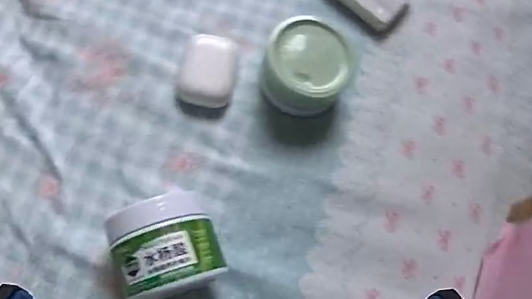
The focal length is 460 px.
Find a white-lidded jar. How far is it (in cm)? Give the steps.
Pixel: (165, 247)
Edges: (114, 261), (213, 229)
Span in pixels = sqrt((213 - 114)**2 + (261 - 229)**2) = 104 px
Physical span ~ 6.4 cm
Depth = focal length * physical span / span in pixels = 460 * 6.4 / 104 = 28.3 cm
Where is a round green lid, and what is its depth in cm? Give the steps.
Pixel: (310, 59)
Edges: (267, 44), (341, 89)
Span in pixels = sqrt((341 - 267)**2 + (89 - 44)**2) = 87 px
Physical span ~ 6.3 cm
Depth = focal length * physical span / span in pixels = 460 * 6.3 / 87 = 33.3 cm
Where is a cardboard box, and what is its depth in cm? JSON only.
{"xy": [524, 271], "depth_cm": 27.0}
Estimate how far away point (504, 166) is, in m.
0.351
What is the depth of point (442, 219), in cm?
33.8
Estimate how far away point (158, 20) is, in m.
0.371
